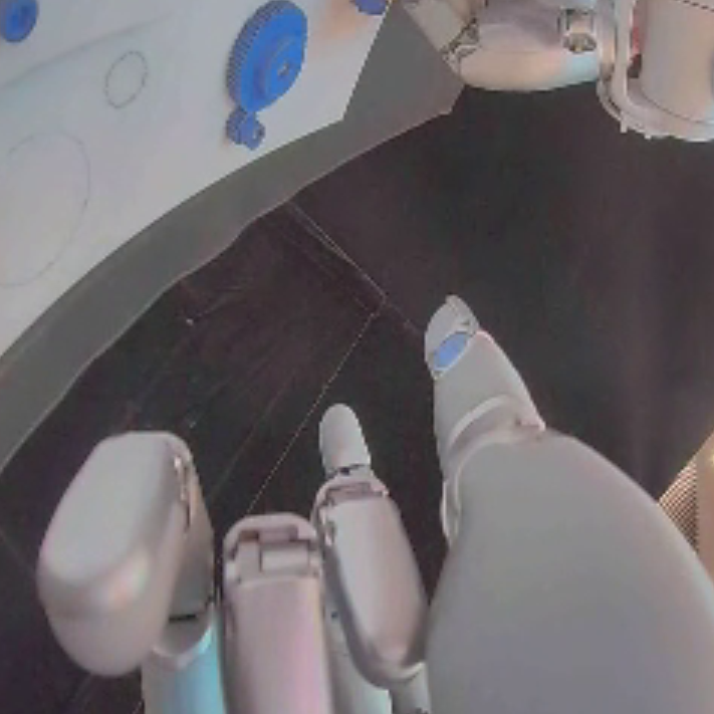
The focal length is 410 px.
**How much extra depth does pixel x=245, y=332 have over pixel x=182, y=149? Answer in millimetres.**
571 mm

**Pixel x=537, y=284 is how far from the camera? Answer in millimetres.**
948 mm

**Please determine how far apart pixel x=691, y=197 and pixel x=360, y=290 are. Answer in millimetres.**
840 mm

